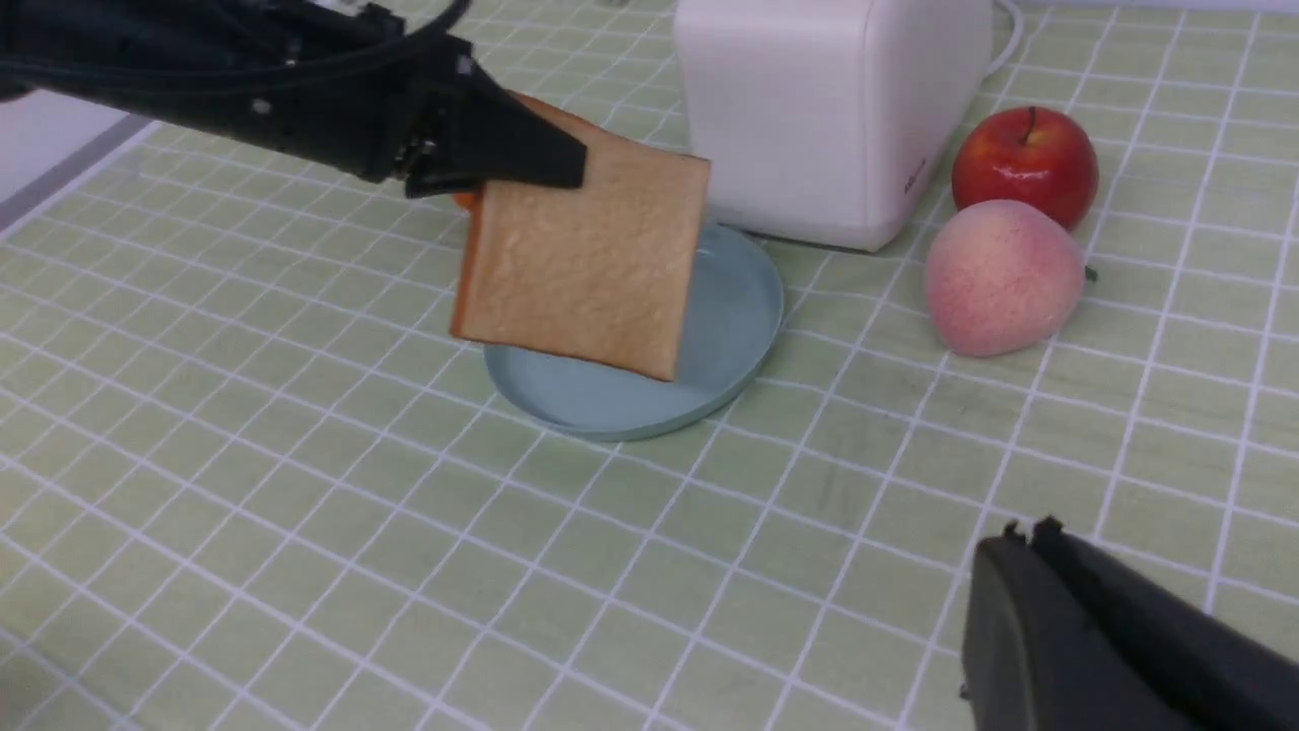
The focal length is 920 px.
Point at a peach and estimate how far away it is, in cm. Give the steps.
Position in the image: (1008, 275)
Edge pixels: (967, 207), (1035, 342)
Size in pixels = sqrt((1035 - 967)^2 + (342 - 207)^2) = 151 px
Physical size ≈ 7.9 cm
Depth = focal length * physical size / size in pixels = 920 * 7.9 / 151 = 48.1 cm
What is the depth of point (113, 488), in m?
0.606
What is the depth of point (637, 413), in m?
0.531
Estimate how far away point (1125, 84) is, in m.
0.649
